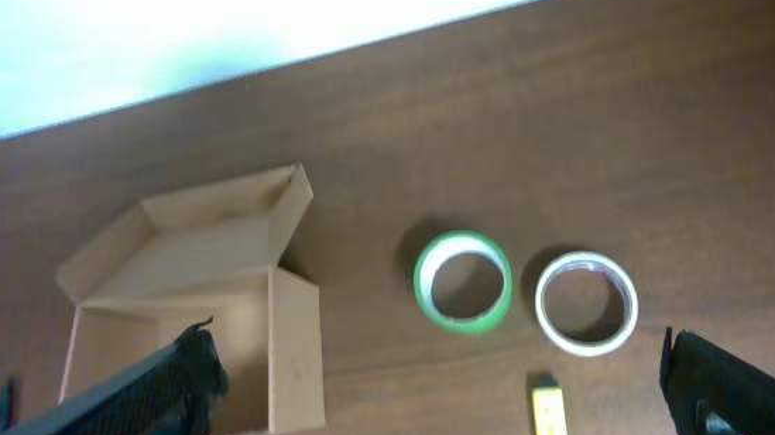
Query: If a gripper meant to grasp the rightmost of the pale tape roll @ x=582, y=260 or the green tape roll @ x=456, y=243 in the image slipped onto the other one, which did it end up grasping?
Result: the green tape roll
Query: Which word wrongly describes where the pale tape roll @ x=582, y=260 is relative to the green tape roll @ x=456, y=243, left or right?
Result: left
